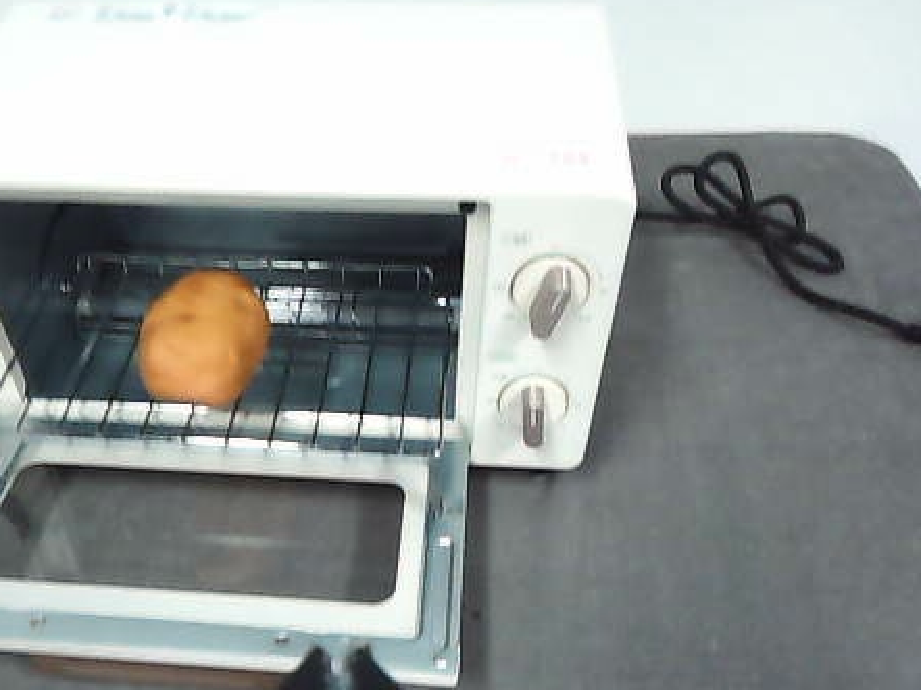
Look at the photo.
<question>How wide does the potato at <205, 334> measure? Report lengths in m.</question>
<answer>0.067 m</answer>
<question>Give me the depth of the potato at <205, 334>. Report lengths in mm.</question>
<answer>483 mm</answer>
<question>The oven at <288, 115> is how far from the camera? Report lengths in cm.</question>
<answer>46.7 cm</answer>
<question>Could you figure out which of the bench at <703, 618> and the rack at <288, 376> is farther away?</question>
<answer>the rack</answer>
